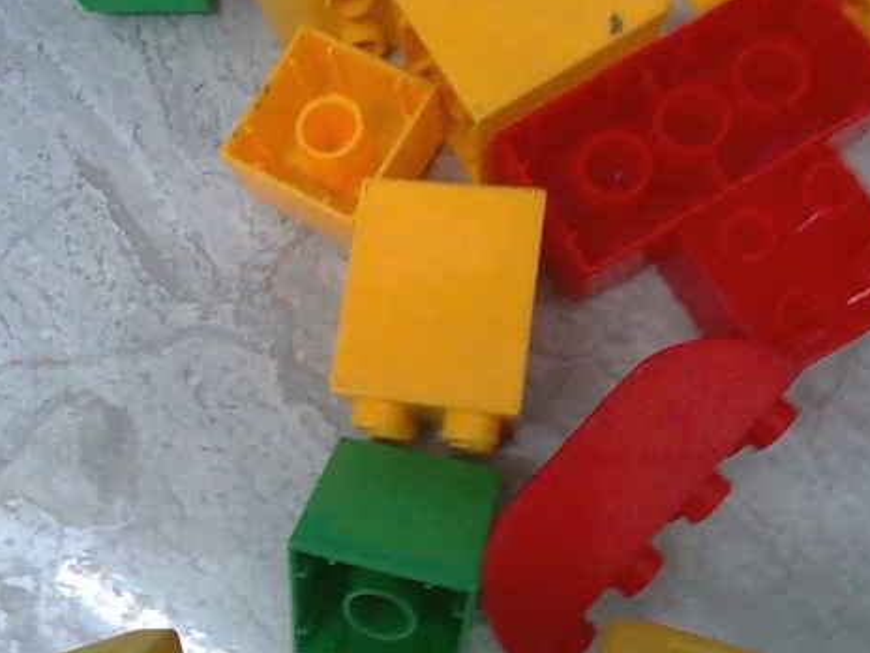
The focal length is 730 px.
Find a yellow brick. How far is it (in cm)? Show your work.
Location: (439, 310)
Edge pixels: (342, 302), (530, 324)
Span in pixels = √((530 − 342)² + (324 − 302)²) = 189 px
Physical span ≈ 3.1 cm
Depth = focal length × physical span ÷ span in pixels = 730 × 3.1 ÷ 189 = 12.0 cm
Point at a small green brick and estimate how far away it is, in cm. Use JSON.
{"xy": [392, 563], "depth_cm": 11.5}
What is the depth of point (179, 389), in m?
0.160
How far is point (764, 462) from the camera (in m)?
0.139
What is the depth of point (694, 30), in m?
0.131
